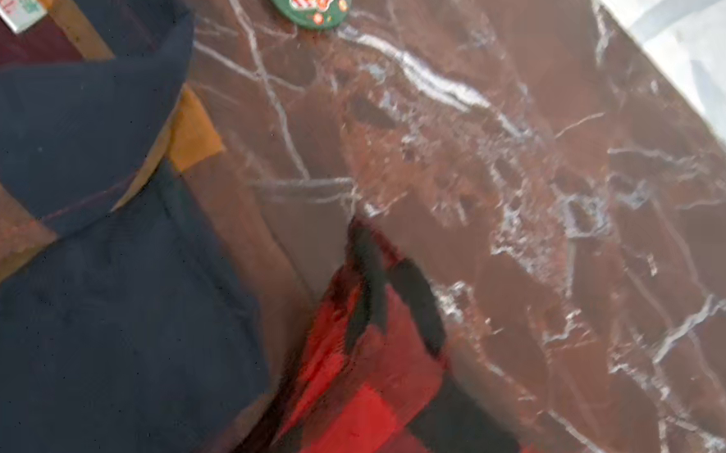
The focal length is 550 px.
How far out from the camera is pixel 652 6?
18.28 inches

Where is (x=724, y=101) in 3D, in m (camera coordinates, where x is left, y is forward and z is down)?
(-0.281, 0.484, -0.092)

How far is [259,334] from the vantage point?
16.8cm

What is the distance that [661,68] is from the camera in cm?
48.7

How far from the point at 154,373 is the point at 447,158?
7.86 inches

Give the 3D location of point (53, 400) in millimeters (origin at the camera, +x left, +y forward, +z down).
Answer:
(83, 138, 44)

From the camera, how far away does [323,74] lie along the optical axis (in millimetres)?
278

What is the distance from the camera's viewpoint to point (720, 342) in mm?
376

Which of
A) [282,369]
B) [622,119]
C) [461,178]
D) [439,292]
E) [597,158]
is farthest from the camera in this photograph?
[622,119]

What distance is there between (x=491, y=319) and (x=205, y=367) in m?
0.168

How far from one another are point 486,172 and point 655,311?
133mm

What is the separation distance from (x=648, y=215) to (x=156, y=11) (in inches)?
12.77

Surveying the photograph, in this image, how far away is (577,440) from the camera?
11.32 inches

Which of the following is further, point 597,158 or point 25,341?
point 597,158

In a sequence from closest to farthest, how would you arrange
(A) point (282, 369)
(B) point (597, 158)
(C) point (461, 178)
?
(A) point (282, 369) → (C) point (461, 178) → (B) point (597, 158)

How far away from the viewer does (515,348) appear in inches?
11.25

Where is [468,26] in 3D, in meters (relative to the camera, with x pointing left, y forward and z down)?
(-0.061, 0.350, -0.113)

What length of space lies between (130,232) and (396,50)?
197 millimetres

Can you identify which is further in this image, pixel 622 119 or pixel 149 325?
pixel 622 119

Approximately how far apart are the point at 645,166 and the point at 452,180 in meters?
0.169

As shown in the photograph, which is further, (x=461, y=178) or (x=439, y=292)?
(x=461, y=178)

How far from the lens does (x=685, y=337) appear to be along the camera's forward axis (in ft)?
1.179

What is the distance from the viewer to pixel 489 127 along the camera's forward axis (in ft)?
1.081
